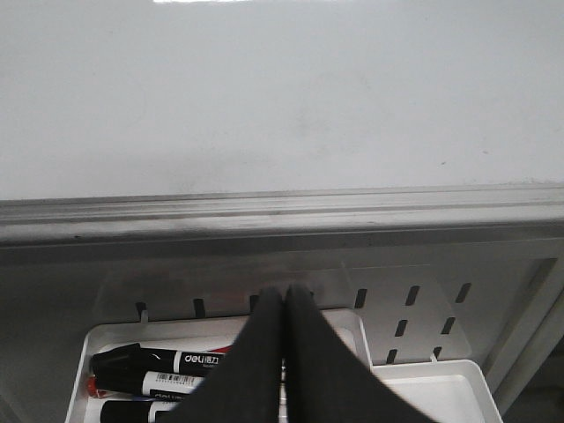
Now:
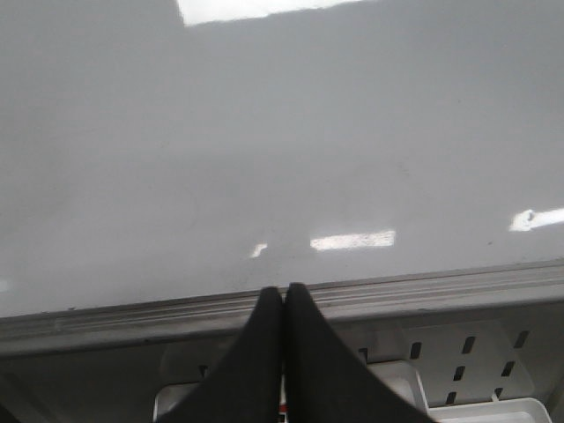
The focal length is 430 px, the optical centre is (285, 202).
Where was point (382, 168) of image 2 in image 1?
[343, 80]
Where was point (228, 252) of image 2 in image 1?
[175, 152]
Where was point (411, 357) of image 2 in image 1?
[356, 306]
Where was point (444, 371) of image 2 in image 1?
[387, 323]
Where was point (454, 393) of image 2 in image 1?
[395, 350]
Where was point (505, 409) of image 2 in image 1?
[443, 371]
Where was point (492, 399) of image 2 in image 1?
[430, 359]
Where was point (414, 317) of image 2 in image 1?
[363, 232]
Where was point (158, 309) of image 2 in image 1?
[92, 206]
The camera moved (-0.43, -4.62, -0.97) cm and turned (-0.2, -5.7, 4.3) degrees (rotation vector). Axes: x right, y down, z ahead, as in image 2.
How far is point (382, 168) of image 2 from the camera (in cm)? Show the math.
Same point in image 1: (343, 80)
Lens distortion: small
Without the rotation = (343, 80) rotated by (0.2, 5.7, -4.3) degrees = (378, 71)
Shift in y = 71 - 168 = -97 px
Pixels from centre = 71 - 202 = -131 px
Depth = (focal length * move down - pixels from centre * move ahead) / shift = (430 * (-4.62) - (-131) * (-0.97)) / (-97) = (-1986.6 - 127.07) / (-97) = -2113.67 / (-97) = 21.8 cm
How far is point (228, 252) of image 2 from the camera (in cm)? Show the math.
Same point in image 1: (175, 152)
Lens distortion: small
Without the rotation = (175, 152) rotated by (0.2, 5.7, -4.3) degrees = (216, 158)
Shift in y = 158 - 252 = -94 px
Pixels from centre = 158 - 202 = -44 px
Depth = (focal length * move down - pixels from centre * move ahead) / shift = (430 * (-4.62) - (-44) * (-0.97)) / (-94) = (-1986.6 - 42.68) / (-94) = -2029.28 / (-94) = 21.6 cm
